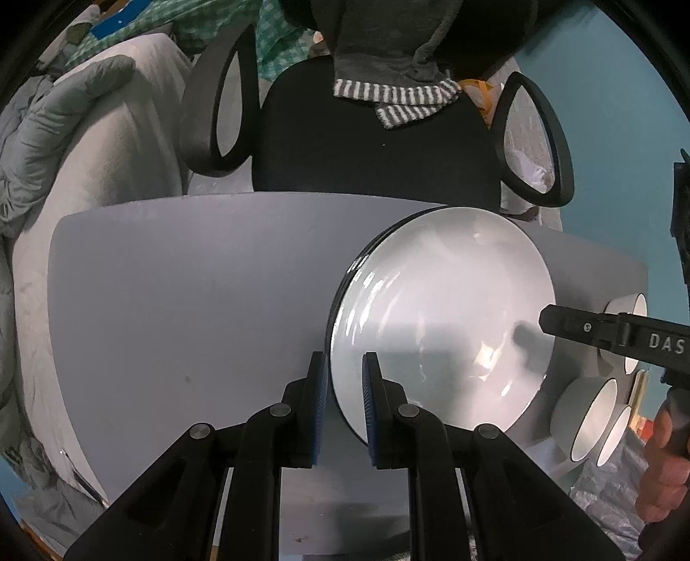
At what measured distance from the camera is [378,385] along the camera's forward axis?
3.76 inches

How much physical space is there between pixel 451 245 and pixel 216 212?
0.149 meters

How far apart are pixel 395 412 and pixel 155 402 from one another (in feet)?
0.614

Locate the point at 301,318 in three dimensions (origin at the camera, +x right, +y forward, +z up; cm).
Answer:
(-2.8, 16.7, -1.8)

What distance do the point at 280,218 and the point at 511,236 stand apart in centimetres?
15.0

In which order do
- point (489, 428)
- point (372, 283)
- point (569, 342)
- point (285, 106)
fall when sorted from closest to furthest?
point (489, 428) < point (372, 283) < point (569, 342) < point (285, 106)

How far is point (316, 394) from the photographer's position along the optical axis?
0.090 metres

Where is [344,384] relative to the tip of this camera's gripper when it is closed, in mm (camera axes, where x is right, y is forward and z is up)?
(0, -6, -12)

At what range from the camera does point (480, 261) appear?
15.3 centimetres

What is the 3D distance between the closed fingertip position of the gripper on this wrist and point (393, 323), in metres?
0.036

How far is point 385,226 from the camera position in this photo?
17.2 centimetres

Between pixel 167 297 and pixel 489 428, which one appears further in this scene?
pixel 167 297

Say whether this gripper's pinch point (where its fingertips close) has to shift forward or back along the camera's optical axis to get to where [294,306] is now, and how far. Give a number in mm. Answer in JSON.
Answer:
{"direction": "forward", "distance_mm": 36}

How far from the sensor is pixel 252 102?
339 millimetres

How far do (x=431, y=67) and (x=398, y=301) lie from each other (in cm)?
47.1

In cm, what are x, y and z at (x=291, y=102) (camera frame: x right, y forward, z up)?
(-9.0, 35.7, 31.2)

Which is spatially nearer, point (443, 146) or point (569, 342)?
point (569, 342)

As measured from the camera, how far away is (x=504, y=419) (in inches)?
5.92

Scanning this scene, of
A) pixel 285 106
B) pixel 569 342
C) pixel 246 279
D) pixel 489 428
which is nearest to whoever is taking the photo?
pixel 489 428

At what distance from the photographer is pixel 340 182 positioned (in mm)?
381

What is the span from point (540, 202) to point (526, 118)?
0.506 meters

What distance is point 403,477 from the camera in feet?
0.606

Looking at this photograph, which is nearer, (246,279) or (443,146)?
(246,279)

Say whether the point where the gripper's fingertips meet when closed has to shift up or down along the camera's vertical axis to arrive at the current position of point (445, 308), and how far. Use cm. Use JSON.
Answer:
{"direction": "up", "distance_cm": 2.3}

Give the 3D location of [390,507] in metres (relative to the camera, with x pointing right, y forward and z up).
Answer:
(0.043, 0.186, -0.205)

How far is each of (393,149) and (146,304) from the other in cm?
40.3

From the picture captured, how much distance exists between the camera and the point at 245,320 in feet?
0.532
